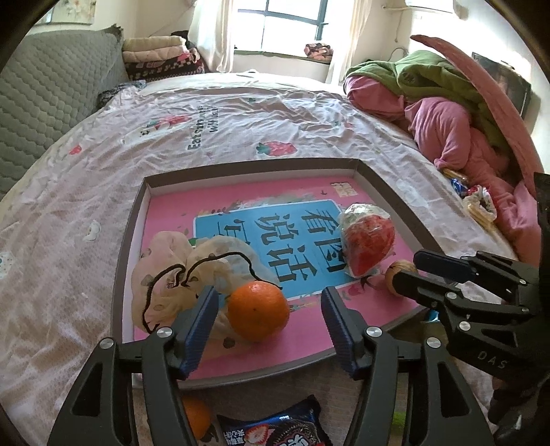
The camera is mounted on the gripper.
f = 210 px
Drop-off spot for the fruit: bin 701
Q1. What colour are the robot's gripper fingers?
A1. Black

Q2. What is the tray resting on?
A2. A bed with a patterned sheet

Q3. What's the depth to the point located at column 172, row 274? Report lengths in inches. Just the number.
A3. 4.6

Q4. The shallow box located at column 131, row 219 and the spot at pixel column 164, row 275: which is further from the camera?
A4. shallow box located at column 131, row 219

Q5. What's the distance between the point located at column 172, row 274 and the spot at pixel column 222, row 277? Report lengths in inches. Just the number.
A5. 1.4

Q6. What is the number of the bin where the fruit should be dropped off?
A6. The fruit should be dropped off at bin 701.

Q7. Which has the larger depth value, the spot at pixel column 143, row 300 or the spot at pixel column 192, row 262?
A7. spot at pixel column 192, row 262

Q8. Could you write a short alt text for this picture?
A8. Black robot grippers reach toward a shallow tray holding an orange fruit and other items in a bedroom.

